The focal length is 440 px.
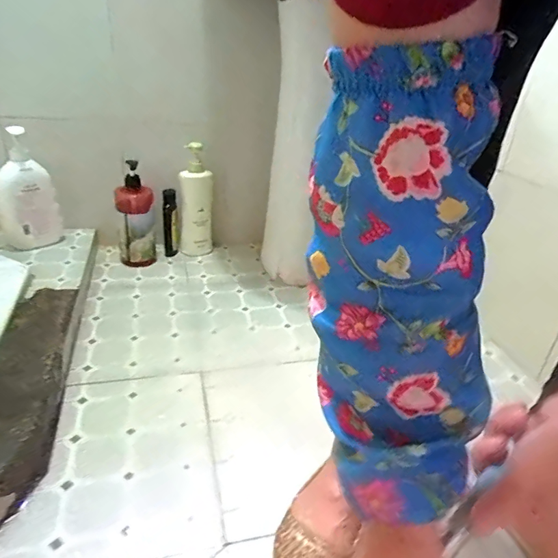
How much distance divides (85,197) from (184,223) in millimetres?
220

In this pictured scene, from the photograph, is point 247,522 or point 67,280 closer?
point 247,522

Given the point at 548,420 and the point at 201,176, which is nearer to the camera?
the point at 548,420

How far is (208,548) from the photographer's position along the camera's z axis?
483mm

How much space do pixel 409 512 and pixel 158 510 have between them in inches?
14.31

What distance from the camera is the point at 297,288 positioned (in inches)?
38.54

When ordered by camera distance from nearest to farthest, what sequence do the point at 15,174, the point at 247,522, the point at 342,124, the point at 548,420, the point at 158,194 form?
the point at 342,124 < the point at 548,420 < the point at 247,522 < the point at 15,174 < the point at 158,194

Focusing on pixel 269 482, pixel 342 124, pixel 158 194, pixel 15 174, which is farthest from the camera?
pixel 158 194

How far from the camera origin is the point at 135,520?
0.50 metres

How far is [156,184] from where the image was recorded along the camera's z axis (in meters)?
0.97

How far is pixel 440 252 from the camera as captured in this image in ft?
0.68

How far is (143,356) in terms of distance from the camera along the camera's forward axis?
29.37 inches

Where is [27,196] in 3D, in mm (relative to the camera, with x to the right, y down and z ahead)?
(-481, -157, 833)

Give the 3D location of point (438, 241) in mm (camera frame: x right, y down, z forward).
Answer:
(75, -18, 206)

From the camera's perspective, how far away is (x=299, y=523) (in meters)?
0.48

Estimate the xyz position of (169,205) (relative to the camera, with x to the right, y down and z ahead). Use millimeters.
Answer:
(-249, -167, 992)

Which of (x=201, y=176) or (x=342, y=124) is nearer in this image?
(x=342, y=124)

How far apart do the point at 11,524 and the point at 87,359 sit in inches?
11.05

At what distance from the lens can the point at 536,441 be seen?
289 millimetres

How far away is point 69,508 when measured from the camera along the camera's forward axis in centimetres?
50.6

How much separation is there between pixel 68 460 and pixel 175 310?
0.35m

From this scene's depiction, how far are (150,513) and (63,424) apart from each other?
187mm

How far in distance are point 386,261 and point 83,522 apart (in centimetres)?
48.6
